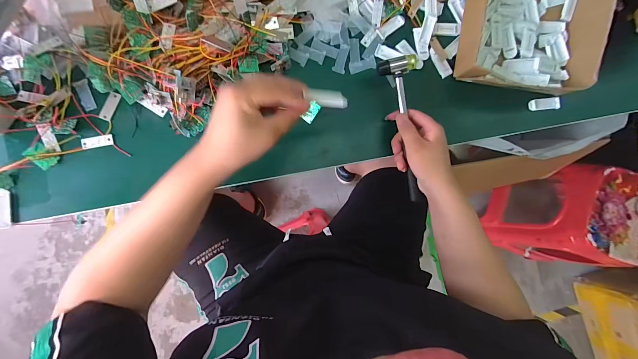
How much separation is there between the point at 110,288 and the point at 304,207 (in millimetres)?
893

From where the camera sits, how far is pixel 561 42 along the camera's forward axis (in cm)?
52.0

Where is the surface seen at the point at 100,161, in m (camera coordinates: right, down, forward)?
(-0.348, -0.028, 0.458)

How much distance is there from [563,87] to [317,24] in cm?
45.5

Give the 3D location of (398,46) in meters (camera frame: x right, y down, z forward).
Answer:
(0.139, -0.234, 0.516)

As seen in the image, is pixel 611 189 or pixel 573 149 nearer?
pixel 573 149

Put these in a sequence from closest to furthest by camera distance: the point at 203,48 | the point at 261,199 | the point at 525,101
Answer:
the point at 203,48 → the point at 525,101 → the point at 261,199

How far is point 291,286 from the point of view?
41.4 cm

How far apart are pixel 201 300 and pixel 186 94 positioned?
0.425m

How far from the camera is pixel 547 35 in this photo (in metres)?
0.521

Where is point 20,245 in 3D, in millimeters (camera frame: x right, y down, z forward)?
(-1175, 258, 1125)

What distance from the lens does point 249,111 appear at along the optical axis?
309 millimetres

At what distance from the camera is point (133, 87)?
45.2 centimetres

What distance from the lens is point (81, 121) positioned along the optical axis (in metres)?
0.452

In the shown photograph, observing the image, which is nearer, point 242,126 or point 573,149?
point 242,126

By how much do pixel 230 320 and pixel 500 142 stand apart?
75.6cm

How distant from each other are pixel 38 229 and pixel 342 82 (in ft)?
4.310

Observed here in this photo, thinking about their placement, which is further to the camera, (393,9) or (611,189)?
(611,189)

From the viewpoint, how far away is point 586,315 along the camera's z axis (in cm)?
134.0

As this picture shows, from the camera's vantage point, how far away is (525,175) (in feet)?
3.482

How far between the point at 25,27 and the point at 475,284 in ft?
2.583

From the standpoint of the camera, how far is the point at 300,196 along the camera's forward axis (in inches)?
48.06

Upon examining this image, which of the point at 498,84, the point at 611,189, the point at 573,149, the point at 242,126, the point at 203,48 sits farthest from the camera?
the point at 611,189
